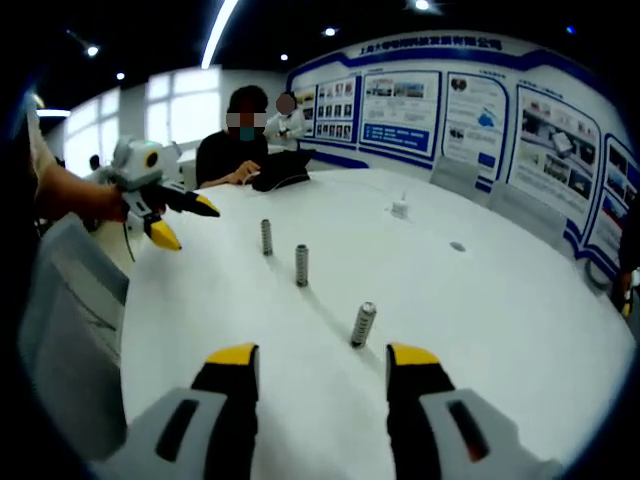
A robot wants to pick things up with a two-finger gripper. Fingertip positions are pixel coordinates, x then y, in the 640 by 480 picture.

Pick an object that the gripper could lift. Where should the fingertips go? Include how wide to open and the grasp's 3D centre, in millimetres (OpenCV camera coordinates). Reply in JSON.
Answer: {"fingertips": [[348, 323], [376, 332]], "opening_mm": 28, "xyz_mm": [37, 75, 185]}

